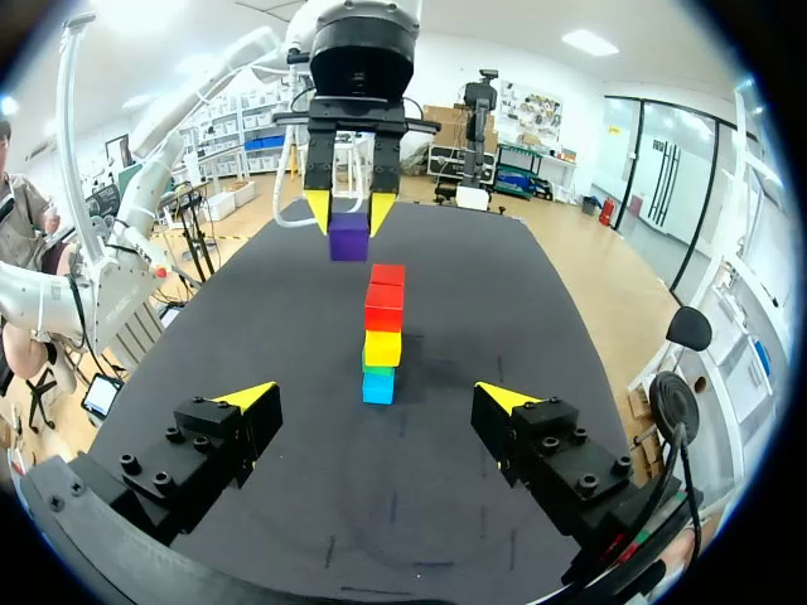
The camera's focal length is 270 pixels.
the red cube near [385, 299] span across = 3.0 cm.
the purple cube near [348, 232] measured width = 3.0 cm.
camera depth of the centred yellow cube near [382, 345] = 22.6 cm.
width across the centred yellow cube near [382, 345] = 3.0 cm.
